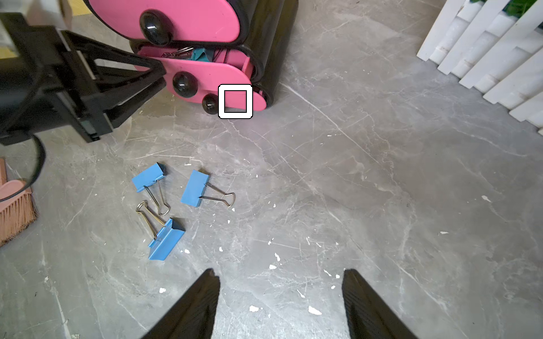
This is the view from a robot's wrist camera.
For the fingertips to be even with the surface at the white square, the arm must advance 266 millimetres.
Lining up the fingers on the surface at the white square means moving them 71 millimetres left and 42 millimetres up.
